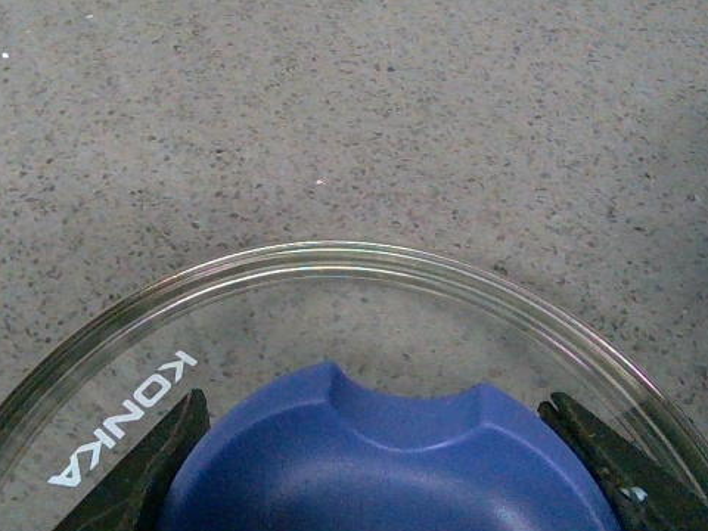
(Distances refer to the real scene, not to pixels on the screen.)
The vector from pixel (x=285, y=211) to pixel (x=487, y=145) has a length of 0.08 meters.
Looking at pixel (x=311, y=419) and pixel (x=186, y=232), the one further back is pixel (x=186, y=232).
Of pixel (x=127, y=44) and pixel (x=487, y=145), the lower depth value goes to pixel (x=487, y=145).
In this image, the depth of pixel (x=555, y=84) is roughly 0.25 meters.
